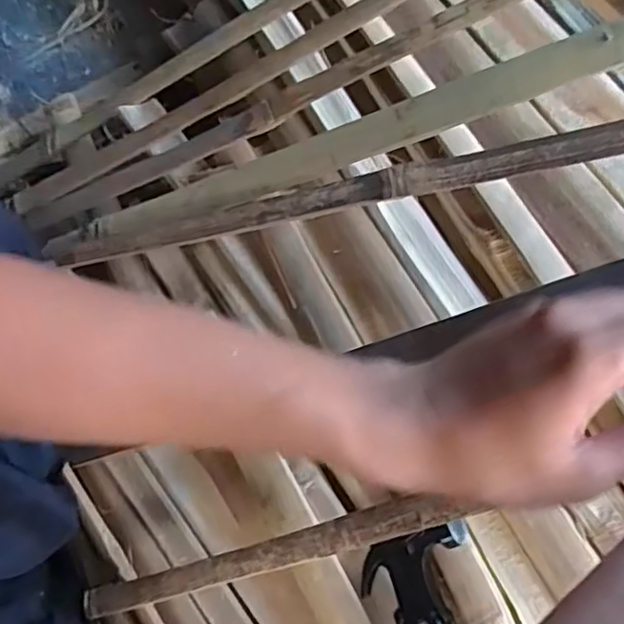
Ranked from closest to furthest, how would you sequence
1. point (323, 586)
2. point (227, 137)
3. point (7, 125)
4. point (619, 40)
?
point (619, 40) → point (323, 586) → point (227, 137) → point (7, 125)

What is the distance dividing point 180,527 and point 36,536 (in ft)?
0.289

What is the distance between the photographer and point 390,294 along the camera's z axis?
0.424 metres

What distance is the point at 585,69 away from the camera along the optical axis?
13.24 inches

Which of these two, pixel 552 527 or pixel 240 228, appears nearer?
pixel 552 527

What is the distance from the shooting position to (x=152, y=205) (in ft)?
1.600

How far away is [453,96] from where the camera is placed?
0.367 meters

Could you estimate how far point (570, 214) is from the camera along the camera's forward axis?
39.3cm

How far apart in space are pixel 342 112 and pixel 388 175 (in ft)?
0.332

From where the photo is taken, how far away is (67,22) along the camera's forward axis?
702mm

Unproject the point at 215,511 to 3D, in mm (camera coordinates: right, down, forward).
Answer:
(-66, 138, 445)

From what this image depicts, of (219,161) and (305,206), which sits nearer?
(305,206)

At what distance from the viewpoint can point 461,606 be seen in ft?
1.194

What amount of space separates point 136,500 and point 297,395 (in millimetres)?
250

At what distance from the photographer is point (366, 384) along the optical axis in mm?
273

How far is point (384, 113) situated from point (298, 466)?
0.785ft

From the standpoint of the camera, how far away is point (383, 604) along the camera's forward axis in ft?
1.254

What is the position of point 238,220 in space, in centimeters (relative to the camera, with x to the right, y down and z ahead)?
(-4.9, -6.3, 42.7)

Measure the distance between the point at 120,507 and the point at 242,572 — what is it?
0.130m

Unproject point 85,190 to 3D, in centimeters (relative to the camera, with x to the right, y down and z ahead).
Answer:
(-18.9, -10.3, 53.8)

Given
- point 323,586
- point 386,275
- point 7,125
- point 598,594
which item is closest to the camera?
point 598,594

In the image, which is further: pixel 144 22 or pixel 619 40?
pixel 144 22

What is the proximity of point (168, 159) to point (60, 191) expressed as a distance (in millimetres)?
111
